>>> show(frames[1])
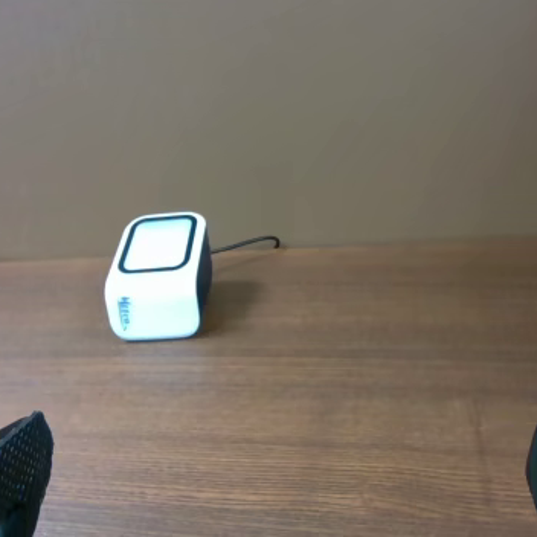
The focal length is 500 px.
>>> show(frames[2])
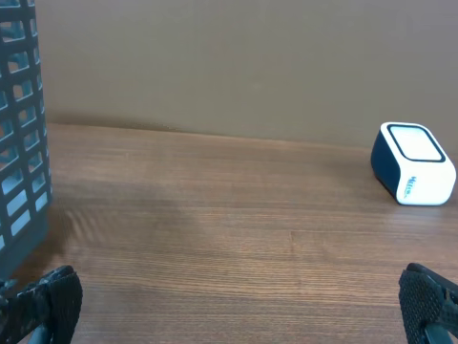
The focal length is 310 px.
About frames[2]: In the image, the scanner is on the right.
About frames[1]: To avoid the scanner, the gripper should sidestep right.
